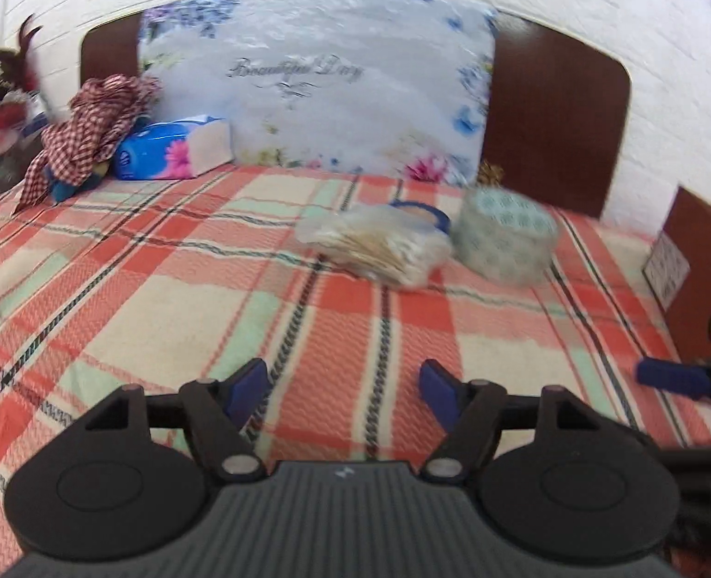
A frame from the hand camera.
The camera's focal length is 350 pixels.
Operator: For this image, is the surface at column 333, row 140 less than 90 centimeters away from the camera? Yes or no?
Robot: yes
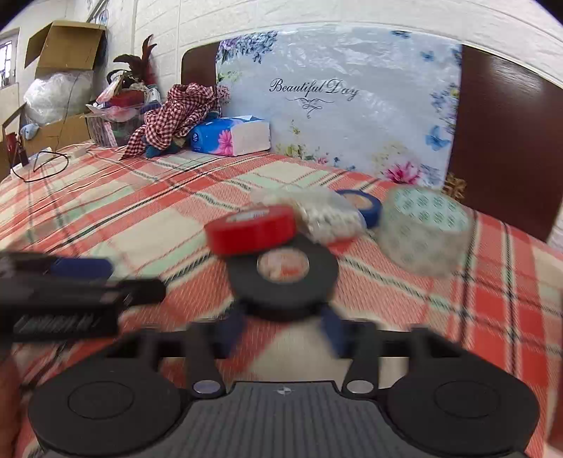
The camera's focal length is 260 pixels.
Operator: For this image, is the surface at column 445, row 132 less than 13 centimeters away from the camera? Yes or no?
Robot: no
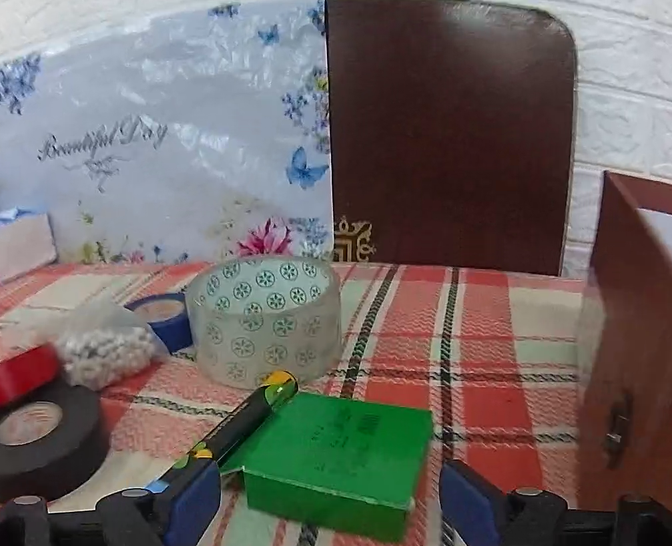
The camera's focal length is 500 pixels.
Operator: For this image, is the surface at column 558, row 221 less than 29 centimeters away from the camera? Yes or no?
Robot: no
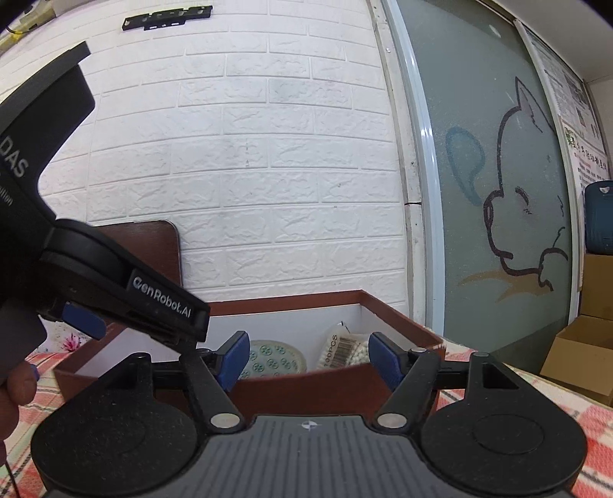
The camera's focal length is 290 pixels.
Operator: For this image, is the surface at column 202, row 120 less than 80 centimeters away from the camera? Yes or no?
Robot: yes
